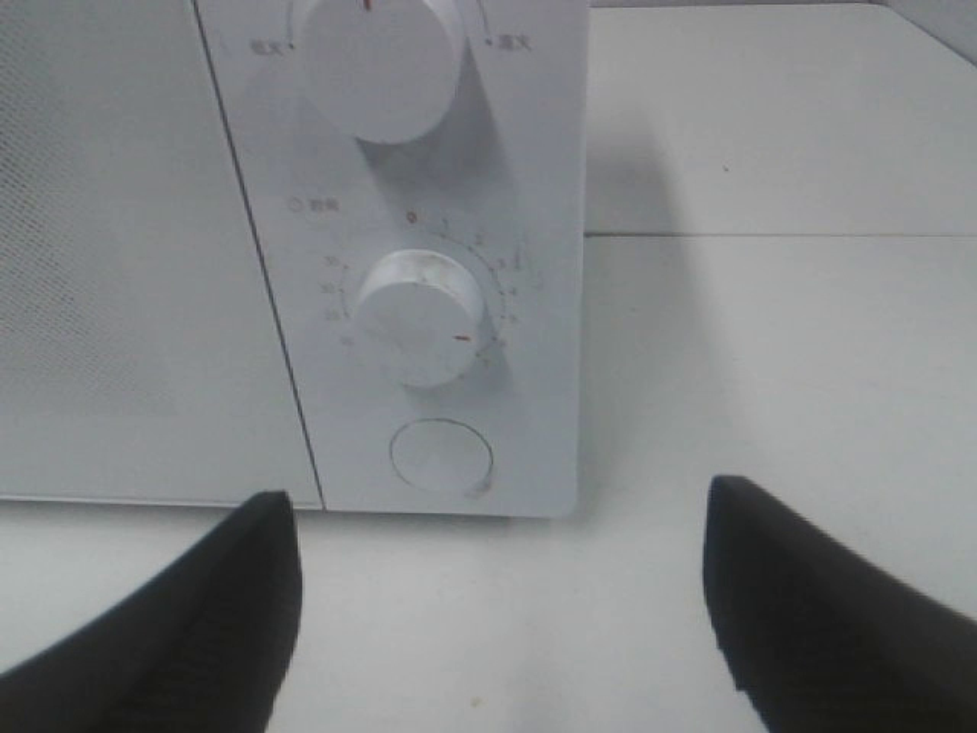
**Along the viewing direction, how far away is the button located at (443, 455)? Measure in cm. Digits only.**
26.1

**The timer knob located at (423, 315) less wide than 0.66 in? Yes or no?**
no

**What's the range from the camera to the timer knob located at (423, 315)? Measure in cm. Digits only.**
21.0

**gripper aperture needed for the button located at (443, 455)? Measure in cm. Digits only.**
3.5

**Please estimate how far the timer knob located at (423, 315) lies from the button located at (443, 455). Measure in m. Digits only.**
0.068

